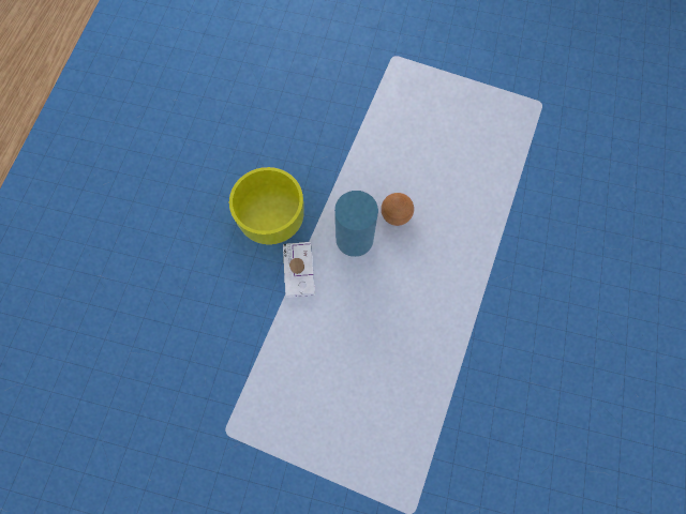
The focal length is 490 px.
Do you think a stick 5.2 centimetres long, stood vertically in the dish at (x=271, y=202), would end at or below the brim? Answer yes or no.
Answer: no
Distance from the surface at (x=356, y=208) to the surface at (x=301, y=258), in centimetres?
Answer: 10.2
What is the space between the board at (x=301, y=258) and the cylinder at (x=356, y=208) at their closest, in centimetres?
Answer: 3.0
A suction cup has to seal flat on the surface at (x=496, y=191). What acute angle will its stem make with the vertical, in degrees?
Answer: 0
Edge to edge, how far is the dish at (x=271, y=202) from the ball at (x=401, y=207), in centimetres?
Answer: 9.3
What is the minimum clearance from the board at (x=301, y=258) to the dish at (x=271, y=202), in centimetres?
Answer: 0.6
